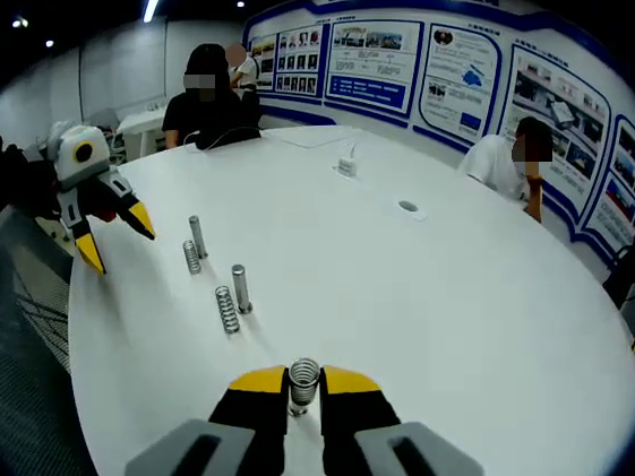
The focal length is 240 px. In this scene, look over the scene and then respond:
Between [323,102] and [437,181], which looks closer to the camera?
[437,181]

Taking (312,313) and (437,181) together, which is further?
(437,181)

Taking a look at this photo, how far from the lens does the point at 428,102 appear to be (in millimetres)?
1737

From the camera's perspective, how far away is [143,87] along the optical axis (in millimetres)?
2661

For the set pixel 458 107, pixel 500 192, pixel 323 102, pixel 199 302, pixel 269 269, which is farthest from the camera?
pixel 323 102

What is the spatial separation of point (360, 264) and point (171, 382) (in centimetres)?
25.3

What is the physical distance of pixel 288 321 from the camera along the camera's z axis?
221 mm

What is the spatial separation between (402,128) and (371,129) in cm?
38.7

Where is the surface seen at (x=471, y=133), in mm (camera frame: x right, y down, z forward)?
(1293, -894, 1562)

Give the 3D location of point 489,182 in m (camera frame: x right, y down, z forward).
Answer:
(0.785, -0.267, 0.863)

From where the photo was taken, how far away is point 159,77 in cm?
276.0

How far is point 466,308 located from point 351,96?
270.3 centimetres

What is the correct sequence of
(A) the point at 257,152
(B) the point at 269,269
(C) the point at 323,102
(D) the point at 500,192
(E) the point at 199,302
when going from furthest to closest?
(C) the point at 323,102
(D) the point at 500,192
(A) the point at 257,152
(B) the point at 269,269
(E) the point at 199,302

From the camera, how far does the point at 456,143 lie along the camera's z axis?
170.8 centimetres

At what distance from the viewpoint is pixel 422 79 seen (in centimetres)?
166.3

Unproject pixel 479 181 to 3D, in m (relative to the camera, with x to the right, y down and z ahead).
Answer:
(0.711, -0.261, 0.855)

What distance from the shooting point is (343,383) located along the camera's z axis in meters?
0.08

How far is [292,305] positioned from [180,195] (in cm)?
33.0

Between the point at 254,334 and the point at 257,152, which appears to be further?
the point at 257,152

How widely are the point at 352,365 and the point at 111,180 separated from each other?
1.108 feet

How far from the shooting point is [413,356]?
200mm

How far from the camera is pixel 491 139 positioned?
2.695ft

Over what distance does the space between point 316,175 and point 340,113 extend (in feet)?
8.16
